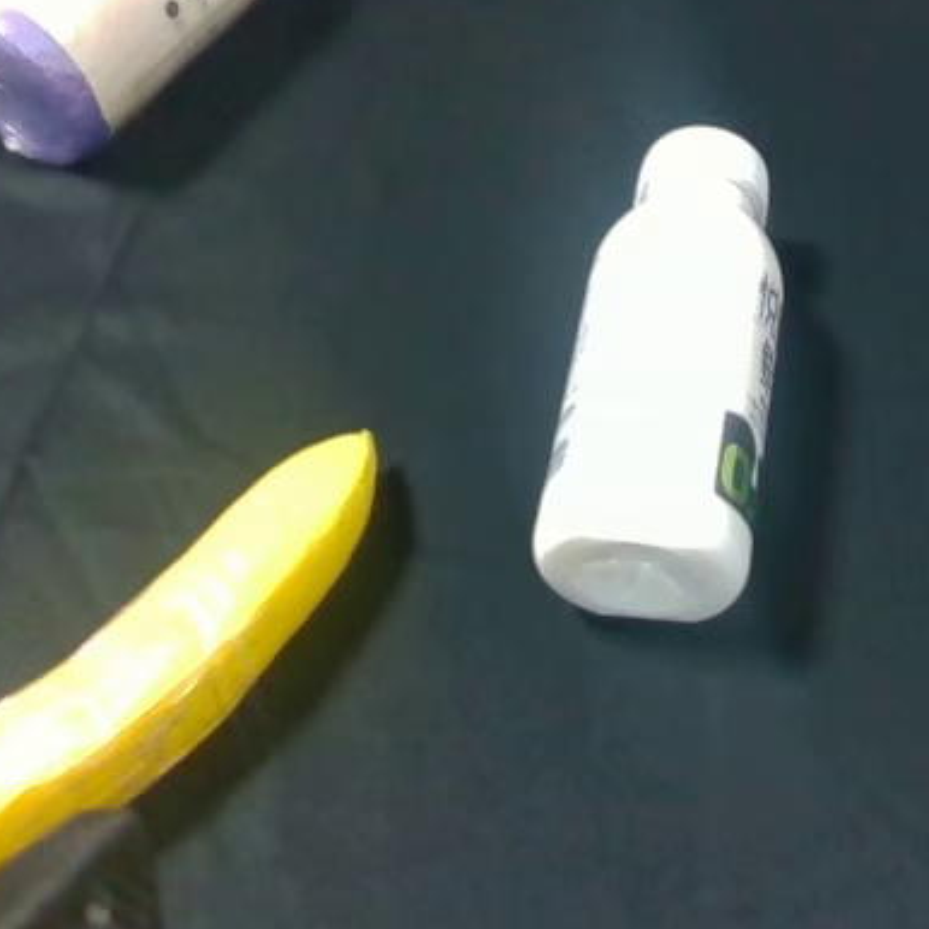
[request] Where in the image can you see a yellow banana?
[reply] (x=133, y=667)
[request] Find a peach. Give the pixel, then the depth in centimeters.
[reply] I can't answer that: there isn't a peach in the photo.
